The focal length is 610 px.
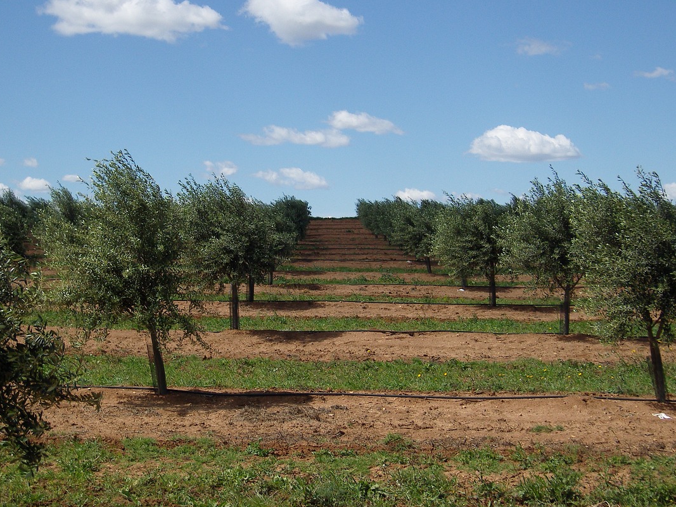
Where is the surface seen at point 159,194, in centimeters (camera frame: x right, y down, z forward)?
(-458, -150, 1556)

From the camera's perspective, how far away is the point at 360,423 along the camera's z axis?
43.4 feet

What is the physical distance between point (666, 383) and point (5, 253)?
16.1 m

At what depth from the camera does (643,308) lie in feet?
45.6

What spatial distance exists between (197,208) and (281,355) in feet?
25.2

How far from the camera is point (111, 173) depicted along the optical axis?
15226mm

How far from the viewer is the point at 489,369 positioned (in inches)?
724

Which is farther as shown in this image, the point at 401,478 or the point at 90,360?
the point at 90,360

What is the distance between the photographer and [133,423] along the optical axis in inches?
523

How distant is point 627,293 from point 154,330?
36.9 feet

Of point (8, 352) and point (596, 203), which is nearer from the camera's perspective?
point (8, 352)

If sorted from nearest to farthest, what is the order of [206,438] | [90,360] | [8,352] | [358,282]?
[8,352] < [206,438] < [90,360] < [358,282]

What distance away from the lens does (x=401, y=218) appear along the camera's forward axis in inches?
2081

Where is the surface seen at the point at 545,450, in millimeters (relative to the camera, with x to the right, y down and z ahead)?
(3854, 3667, 11458)

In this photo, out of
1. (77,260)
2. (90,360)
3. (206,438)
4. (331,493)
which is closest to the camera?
(331,493)

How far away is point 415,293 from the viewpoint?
36.2 meters

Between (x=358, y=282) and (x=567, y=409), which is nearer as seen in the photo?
(x=567, y=409)

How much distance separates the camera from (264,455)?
1130 cm

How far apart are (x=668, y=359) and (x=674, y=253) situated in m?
7.01

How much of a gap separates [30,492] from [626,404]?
12550mm

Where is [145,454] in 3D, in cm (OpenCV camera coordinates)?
(-361, 378, 1130)

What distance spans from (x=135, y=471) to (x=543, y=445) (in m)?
7.53

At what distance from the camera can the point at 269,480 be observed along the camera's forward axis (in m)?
9.98
